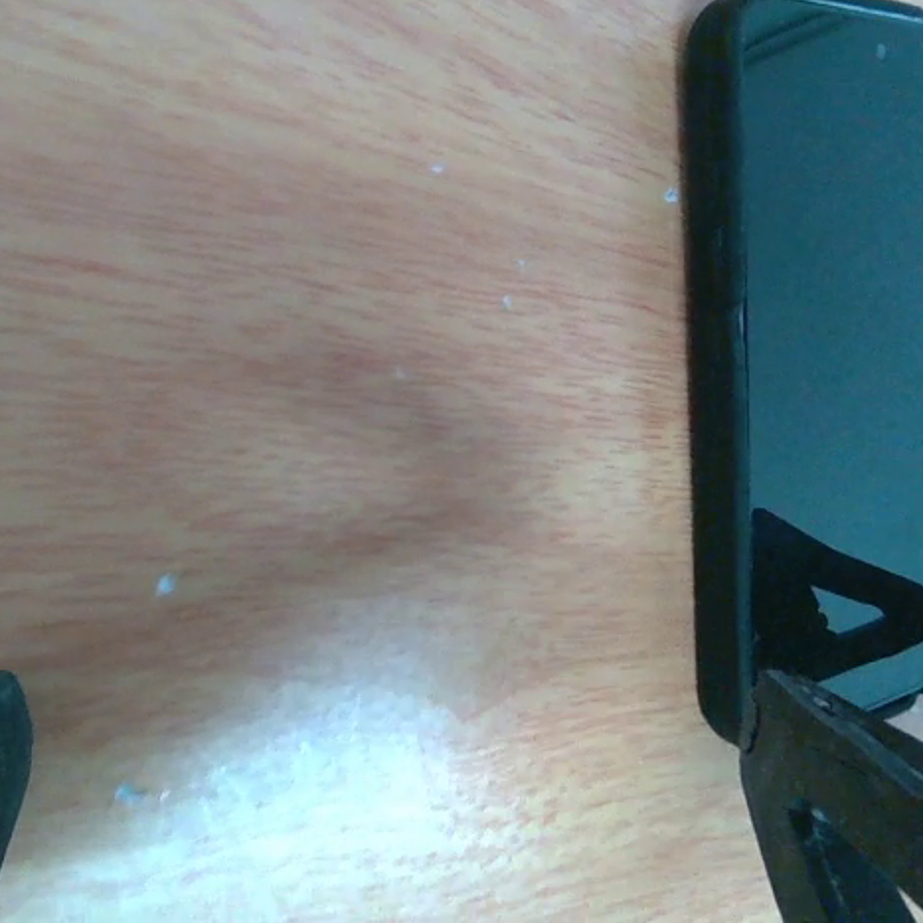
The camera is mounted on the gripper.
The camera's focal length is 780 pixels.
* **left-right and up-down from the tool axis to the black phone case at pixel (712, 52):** right: 6.0cm / up: 7.5cm
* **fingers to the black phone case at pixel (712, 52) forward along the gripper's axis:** 8.9cm
